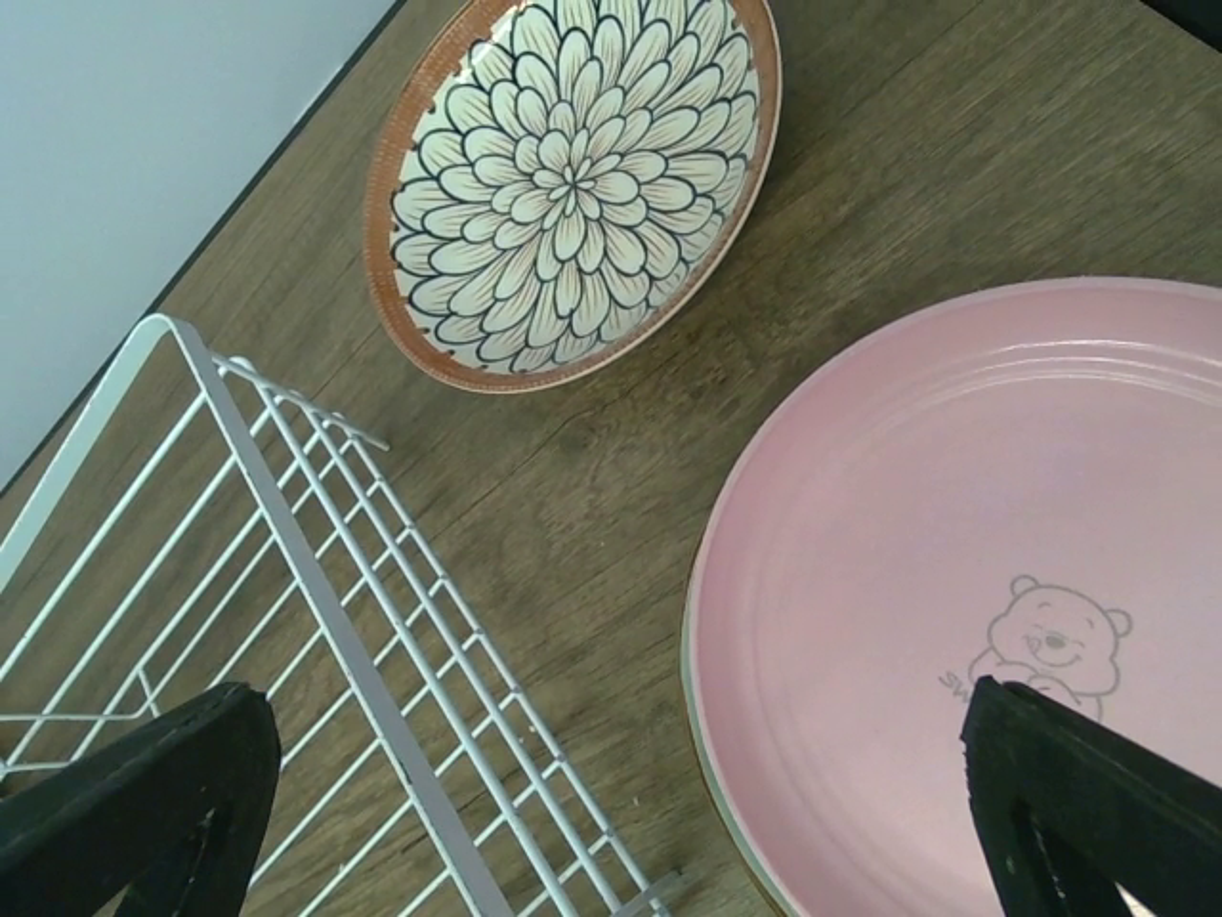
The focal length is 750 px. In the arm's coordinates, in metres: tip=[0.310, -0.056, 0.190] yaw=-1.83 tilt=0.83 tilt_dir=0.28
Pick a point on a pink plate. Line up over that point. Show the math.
Pink plate: pixel (986, 495)
Where the gripper would land: (872, 679)
Error right in the picture ≈ 0.039 m
Error up in the picture ≈ 0.053 m
Picture right, in the arm's axes = (cos(yaw), sin(yaw)) = (cos(-1.83), sin(-1.83)) = (-0.256, -0.967)
Picture up, in the arm's axes = (-sin(yaw), cos(yaw)) = (0.967, -0.256)
Move = error right * picture right + error up * picture up = 0.039 * (-0.256, -0.967) + 0.053 * (0.967, -0.256) = (0.041, -0.051) m
Target = tip + move = (0.310, -0.056) + (0.041, -0.051) = (0.351, -0.107) m
Distance to move = sqrt(0.041^2 + (-0.051)^2) = 0.065 m
Lined up to begin with (within 0.02 m)? 0.065 >= 0.02, so no
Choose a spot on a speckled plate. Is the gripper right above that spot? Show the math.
Speckled plate: pixel (575, 151)
Where the gripper would land: (872, 679)
Error right in the picture ≈ -0.111 m
Error up in the picture ≈ 0.227 m
Picture right, in the arm's axes = (cos(yaw), sin(yaw)) = (cos(-1.83), sin(-1.83)) = (-0.256, -0.967)
Picture up, in the arm's axes = (-sin(yaw), cos(yaw)) = (0.967, -0.256)
Move = error right * picture right + error up * picture up = -0.111 * (-0.256, -0.967) + 0.227 * (0.967, -0.256) = (0.248, 0.049) m
Target = tip + move = (0.310, -0.056) + (0.248, 0.049) = (0.558, -0.007) m
Distance to move = sqrt(0.248^2 + 0.049^2) = 0.253 m
Lined up (within 0.02 m)? 0.253 >= 0.02, so no
